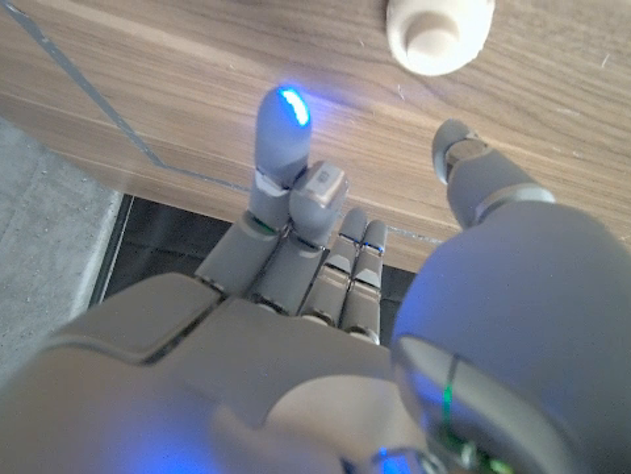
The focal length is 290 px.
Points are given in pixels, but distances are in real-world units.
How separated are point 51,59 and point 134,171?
26.5 cm

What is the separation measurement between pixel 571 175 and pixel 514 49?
141 mm

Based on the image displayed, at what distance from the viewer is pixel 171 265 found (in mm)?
731

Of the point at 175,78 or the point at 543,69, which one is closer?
the point at 543,69

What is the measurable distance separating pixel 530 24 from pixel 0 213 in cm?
71.0

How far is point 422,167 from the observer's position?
0.282m

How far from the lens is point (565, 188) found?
0.250 metres

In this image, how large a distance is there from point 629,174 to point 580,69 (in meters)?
0.122

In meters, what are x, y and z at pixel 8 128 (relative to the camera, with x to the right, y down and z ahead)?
(-0.463, -0.151, 0.484)

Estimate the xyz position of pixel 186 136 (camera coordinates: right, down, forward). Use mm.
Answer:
(-150, -109, 358)

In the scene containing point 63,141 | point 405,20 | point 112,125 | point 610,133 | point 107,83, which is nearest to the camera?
point 405,20

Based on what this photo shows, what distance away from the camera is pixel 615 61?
0.144 meters

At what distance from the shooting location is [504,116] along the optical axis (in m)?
0.197

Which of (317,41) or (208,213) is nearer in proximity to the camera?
(317,41)

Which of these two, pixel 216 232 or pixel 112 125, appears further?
pixel 216 232

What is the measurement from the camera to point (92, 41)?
248 millimetres

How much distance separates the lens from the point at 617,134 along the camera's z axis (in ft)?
0.602

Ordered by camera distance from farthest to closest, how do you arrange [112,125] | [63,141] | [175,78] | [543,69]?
[63,141]
[112,125]
[175,78]
[543,69]

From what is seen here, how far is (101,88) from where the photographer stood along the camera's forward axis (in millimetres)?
312

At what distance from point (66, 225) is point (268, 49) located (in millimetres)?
636

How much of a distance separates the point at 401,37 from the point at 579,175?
20.1 cm

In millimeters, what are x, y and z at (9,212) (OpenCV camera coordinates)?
(-497, -36, 517)

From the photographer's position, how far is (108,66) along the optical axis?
27.3 cm
